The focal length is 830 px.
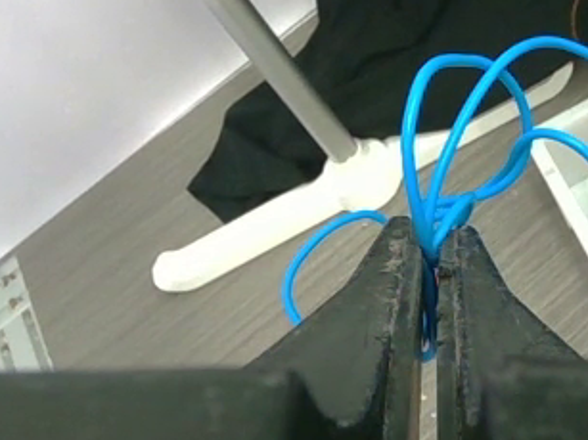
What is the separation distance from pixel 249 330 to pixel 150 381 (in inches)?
24.97

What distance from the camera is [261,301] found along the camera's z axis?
672 millimetres

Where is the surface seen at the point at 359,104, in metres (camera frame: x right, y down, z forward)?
(0.052, -0.091, 0.649)

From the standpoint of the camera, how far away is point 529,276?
57.2 centimetres

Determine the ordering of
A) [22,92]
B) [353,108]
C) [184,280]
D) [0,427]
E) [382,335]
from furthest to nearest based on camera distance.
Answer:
[22,92]
[184,280]
[353,108]
[382,335]
[0,427]

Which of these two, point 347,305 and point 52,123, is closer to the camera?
point 347,305

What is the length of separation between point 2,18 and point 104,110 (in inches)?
5.04

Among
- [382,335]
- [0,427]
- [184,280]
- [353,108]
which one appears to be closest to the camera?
[0,427]

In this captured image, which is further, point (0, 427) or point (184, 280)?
point (184, 280)

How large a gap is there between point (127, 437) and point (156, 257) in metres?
0.72

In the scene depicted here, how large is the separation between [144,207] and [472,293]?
69.0 cm

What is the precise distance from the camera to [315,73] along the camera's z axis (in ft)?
2.31

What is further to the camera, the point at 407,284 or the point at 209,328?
the point at 209,328

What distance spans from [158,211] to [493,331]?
692mm

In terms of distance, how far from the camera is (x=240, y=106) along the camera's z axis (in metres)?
0.71

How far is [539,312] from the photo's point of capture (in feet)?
1.84

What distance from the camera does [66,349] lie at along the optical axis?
0.74m

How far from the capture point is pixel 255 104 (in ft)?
2.29

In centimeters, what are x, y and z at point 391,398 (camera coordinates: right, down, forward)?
(0.9, 1.6, 7.6)

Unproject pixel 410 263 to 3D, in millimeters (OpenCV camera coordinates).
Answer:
(17, 6, 117)

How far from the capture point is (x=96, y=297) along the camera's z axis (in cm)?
75.4

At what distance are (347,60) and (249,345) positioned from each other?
24.1 centimetres

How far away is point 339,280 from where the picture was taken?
2.117 feet
